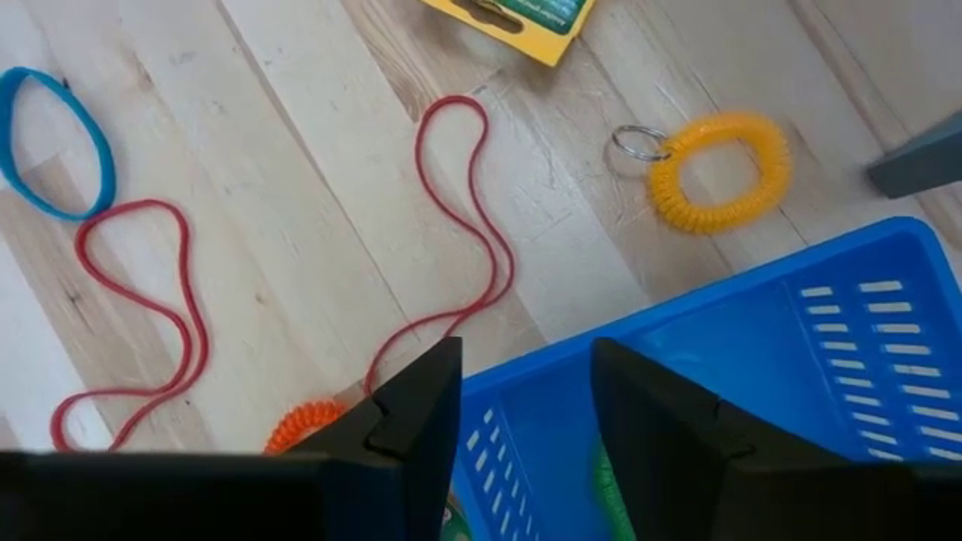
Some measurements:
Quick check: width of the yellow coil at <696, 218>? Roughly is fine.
6 centimeters
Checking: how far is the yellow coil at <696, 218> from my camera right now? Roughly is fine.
19 centimeters
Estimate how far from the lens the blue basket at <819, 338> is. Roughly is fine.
19 centimeters
